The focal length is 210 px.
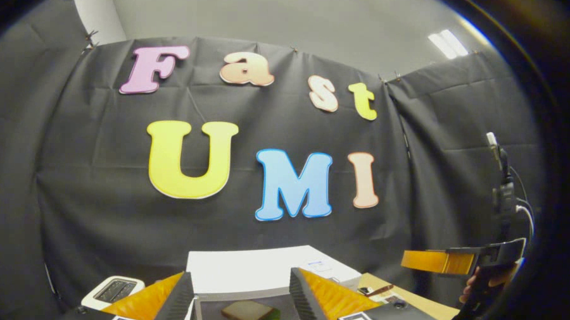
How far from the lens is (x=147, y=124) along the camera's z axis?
626 millimetres

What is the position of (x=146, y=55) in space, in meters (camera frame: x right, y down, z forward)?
(-0.610, -0.610, 0.688)

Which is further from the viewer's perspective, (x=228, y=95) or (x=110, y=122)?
(x=228, y=95)

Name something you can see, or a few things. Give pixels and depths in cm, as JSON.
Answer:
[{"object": "sandwich", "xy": [251, 313], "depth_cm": 42.6}]

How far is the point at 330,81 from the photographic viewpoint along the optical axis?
1.079m

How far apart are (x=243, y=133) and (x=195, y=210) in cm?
38.8

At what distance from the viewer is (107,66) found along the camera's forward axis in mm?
578

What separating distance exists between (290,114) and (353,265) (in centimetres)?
89.0

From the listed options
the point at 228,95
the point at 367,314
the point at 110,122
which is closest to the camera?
the point at 367,314

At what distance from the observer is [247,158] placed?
76.5 cm

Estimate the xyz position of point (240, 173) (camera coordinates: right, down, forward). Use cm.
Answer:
(-16.5, 5.7, 73.9)

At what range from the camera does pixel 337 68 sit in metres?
1.149

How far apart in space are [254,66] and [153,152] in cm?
65.9

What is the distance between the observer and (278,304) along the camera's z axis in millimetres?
491

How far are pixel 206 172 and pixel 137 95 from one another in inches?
19.00

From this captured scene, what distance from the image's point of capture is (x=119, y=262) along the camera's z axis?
447 millimetres

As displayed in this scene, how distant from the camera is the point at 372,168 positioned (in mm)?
1026

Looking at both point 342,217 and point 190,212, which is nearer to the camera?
point 190,212
